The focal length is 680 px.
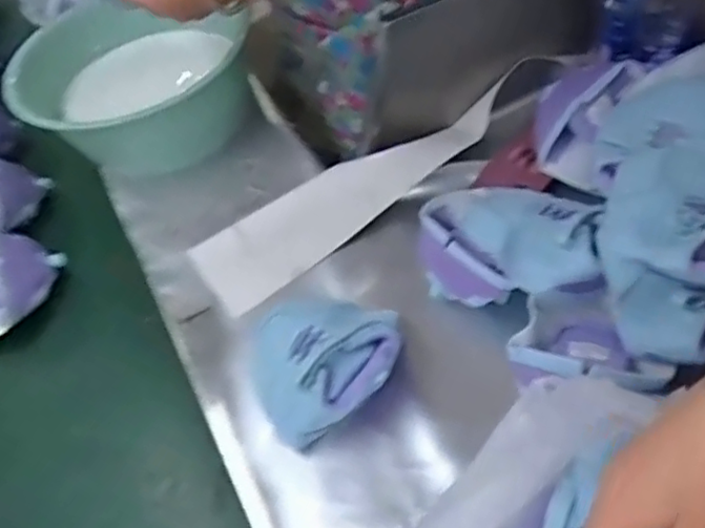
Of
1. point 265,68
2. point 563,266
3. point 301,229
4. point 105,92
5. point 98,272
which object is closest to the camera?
point 563,266

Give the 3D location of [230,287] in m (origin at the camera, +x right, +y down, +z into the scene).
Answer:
(-0.129, 0.025, 0.772)

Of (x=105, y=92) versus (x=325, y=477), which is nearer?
(x=325, y=477)

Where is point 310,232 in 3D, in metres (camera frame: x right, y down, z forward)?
(-0.043, -0.036, 0.771)

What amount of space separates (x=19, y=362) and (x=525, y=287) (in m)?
0.587

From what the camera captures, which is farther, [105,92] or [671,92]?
[105,92]

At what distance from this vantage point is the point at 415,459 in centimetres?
61.2

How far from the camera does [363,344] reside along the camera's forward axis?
2.080 feet

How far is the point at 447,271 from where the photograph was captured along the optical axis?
0.661m

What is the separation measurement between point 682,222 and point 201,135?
0.607 meters

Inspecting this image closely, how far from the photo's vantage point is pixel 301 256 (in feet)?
2.521

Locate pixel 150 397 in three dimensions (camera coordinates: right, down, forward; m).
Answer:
(-0.209, 0.141, 0.766)

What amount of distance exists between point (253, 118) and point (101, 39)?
0.773 ft

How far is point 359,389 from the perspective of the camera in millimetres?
611

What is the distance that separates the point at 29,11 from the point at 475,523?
119.3 cm

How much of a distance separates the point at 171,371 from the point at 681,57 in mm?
647

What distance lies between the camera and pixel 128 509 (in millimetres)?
699

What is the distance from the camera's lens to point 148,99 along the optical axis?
101.4cm

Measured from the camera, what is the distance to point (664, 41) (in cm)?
74.3

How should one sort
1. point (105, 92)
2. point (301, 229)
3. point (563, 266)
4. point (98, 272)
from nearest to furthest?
point (563, 266)
point (301, 229)
point (98, 272)
point (105, 92)

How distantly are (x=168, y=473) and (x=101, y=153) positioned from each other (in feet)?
1.403

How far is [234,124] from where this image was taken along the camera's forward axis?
3.072 ft

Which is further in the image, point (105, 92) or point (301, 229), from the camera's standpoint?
point (105, 92)
